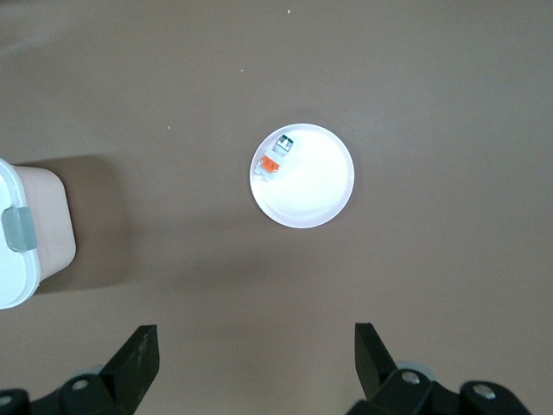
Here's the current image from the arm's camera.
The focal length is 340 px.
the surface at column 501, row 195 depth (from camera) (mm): 591
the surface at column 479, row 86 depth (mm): 571
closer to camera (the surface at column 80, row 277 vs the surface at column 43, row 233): surface at column 43, row 233
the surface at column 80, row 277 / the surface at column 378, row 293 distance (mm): 582
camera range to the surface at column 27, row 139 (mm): 628
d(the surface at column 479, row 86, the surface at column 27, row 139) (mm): 829
